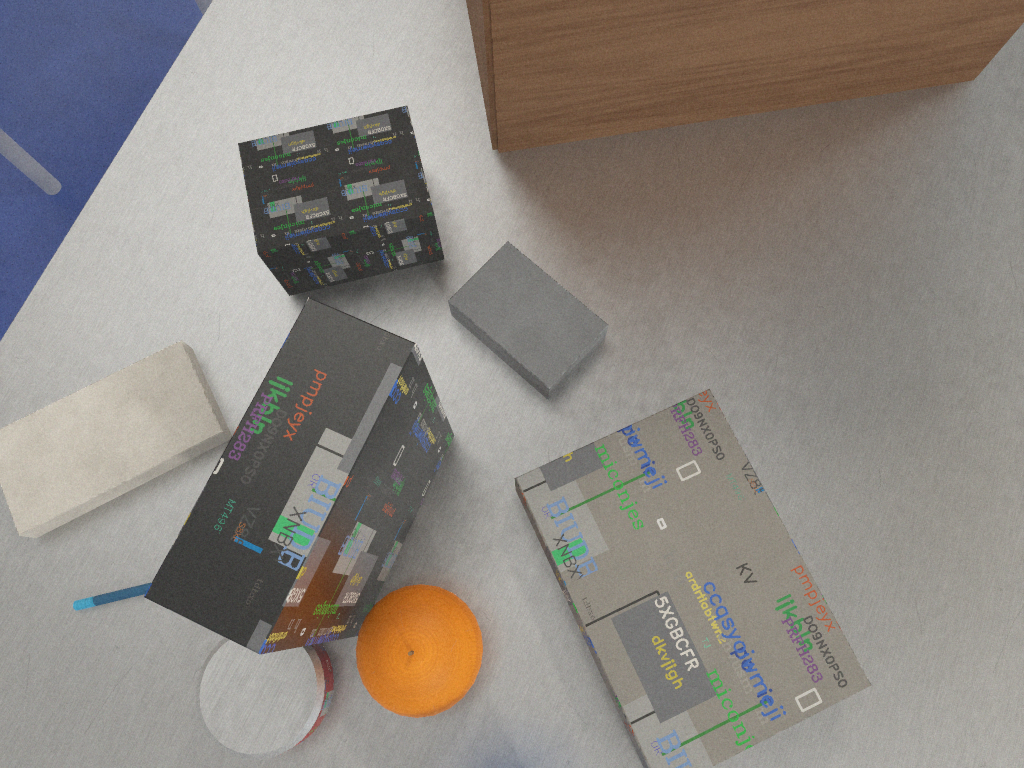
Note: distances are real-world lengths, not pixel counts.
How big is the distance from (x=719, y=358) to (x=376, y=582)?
11.99 inches

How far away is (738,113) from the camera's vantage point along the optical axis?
66.6 cm

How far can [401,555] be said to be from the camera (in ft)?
1.89

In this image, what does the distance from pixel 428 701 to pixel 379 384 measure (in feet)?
0.73

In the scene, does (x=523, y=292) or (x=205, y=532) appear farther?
(x=523, y=292)

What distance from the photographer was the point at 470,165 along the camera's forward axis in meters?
0.66

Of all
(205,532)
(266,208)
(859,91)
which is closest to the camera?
(205,532)

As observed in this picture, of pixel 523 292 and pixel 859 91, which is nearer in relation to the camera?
pixel 523 292

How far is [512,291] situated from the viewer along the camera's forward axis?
59.5cm

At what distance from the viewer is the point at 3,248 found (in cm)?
131.8

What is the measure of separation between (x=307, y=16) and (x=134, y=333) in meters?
0.32

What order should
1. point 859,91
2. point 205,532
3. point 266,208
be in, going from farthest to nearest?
point 859,91 → point 266,208 → point 205,532

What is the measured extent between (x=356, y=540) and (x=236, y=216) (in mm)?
340

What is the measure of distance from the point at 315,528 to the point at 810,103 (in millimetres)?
548

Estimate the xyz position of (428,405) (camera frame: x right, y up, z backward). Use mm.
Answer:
(-49, -13, -470)

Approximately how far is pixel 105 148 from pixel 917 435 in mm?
1340

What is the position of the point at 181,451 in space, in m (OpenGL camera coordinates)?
(-0.240, -0.049, -0.577)

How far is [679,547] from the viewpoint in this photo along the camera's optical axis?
0.52 meters

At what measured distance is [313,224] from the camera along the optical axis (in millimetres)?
560

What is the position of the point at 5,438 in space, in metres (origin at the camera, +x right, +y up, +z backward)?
(-0.370, -0.040, -0.581)

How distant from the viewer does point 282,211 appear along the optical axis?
56.3cm

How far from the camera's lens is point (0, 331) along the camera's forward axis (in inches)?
50.34
